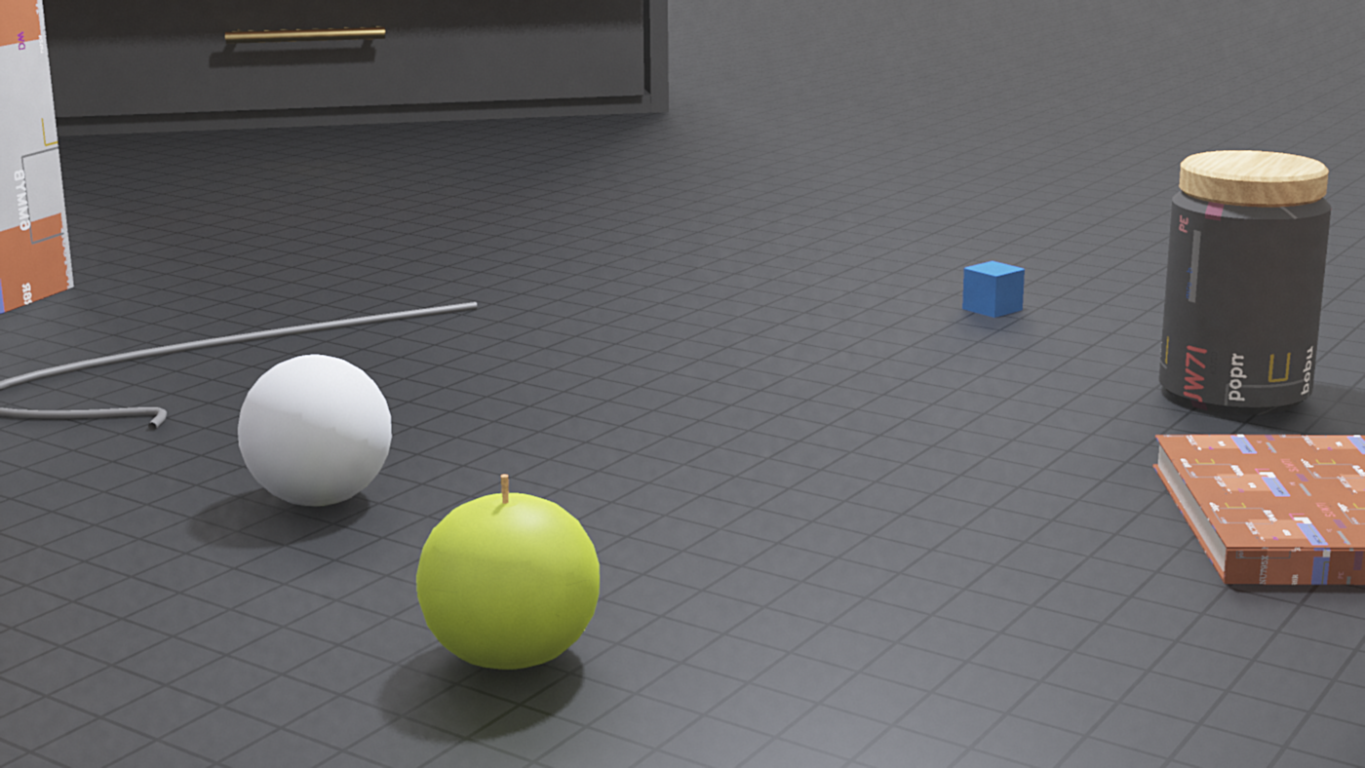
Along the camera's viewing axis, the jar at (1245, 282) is 0.912 meters out.
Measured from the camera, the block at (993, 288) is 1.108 meters away.
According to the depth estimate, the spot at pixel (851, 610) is 0.718 meters from the camera.
